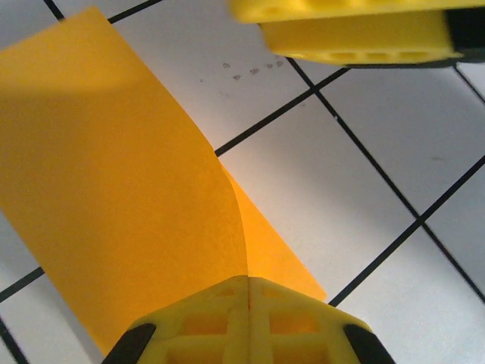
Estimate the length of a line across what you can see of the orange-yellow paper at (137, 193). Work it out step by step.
True span ≈ 9.9 cm
Opposite edges: (43, 267), (206, 141)
Apparent span = √((206 - 43)² + (267 - 141)²) = 206 px
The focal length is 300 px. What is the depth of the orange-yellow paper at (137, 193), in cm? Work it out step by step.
Depth = focal length · true span / apparent span = 300 · 9.9 / 206 = 14.4 cm
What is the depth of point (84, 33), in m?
0.17
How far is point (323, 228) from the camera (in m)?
0.16
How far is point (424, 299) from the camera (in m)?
0.16
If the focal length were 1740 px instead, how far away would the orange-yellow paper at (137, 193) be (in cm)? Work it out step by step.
Depth = focal length · true span / apparent span = 1740 · 9.9 / 206 = 83.6 cm
